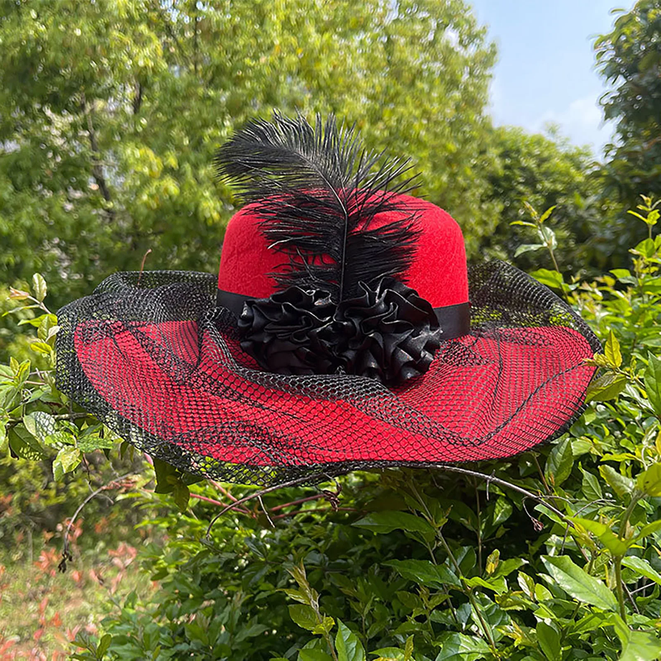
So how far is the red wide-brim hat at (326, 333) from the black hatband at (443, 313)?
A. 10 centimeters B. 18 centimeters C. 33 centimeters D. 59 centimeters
A

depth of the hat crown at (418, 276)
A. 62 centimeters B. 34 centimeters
A

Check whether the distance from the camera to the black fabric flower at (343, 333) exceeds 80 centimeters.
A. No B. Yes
A

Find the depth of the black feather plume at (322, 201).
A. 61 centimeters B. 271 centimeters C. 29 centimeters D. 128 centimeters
A

